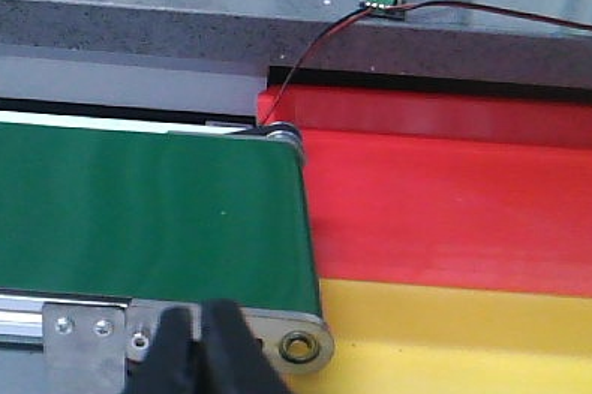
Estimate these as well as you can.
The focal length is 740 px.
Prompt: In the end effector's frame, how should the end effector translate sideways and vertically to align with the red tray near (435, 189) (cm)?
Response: right by 16.3cm, down by 12.8cm

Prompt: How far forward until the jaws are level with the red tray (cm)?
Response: 37.9cm

